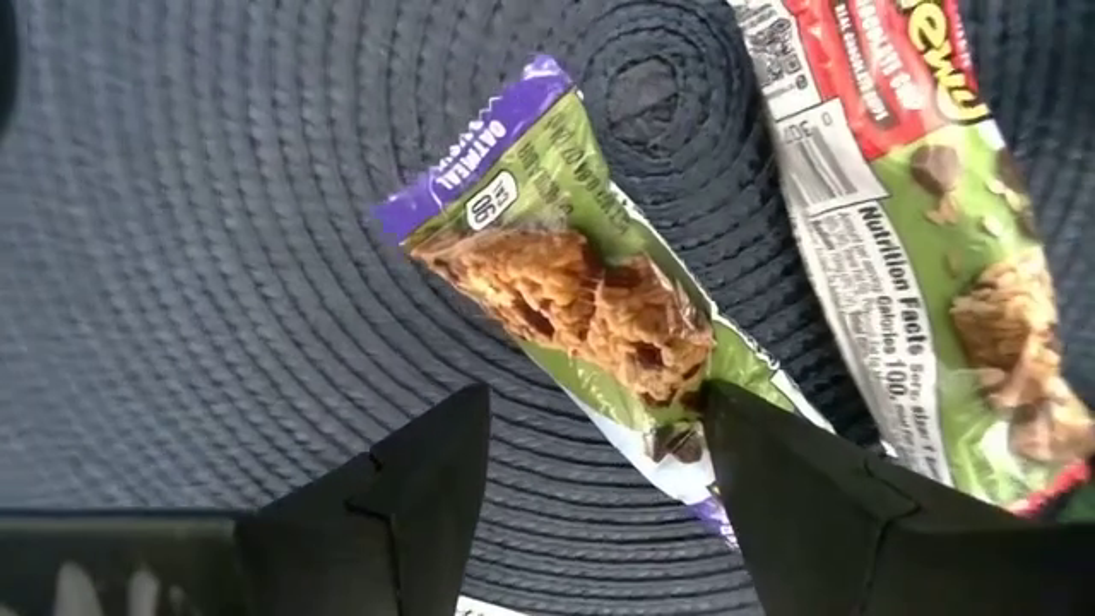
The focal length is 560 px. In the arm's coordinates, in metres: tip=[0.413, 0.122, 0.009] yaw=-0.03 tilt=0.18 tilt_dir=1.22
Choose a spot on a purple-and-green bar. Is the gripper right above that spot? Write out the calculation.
Purple-and-green bar: at (582, 317)
Going straight down, the gripper lands at: (602, 410)
Error right in the image: about -0.005 m
Error up in the image: about 0.020 m
Image right, in the arm's axes = (cos(yaw), sin(yaw)) = (cos(-0.03), sin(-0.03)) = (1.000, -0.030)
Image up, in the arm's axes = (-sin(yaw), cos(yaw)) = (0.030, 1.000)
Move = error right * image right + error up * image up = -0.005 * (1.000, -0.030) + 0.020 * (0.030, 1.000) = (-0.004, 0.020) m
Target = tip + move = (0.413, 0.122) + (-0.004, 0.020) = (0.409, 0.142) m
Distance to move = sqrt((-0.004)^2 + 0.020^2) = 0.02040 m
Lined up (within 0.02 m)? 0.02040 >= 0.02, so no
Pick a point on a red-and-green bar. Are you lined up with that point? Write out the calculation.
Red-and-green bar: at (905, 240)
Going straight down, the gripper lands at: (602, 410)
Error right in the image: about 0.050 m
Error up in the image: about 0.034 m
Image right, in the arm's axes = (cos(yaw), sin(yaw)) = (cos(-0.03), sin(-0.03)) = (1.000, -0.030)
Image up, in the arm's axes = (-sin(yaw), cos(yaw)) = (0.030, 1.000)
Move = error right * image right + error up * image up = 0.050 * (1.000, -0.030) + 0.034 * (0.030, 1.000) = (0.051, 0.033) m
Target = tip + move = (0.413, 0.122) + (0.051, 0.033) = (0.464, 0.155) m
Distance to move = sqrt(0.051^2 + 0.033^2) = 0.061 m
Lined up (within 0.02 m)? 0.061 >= 0.02, so no
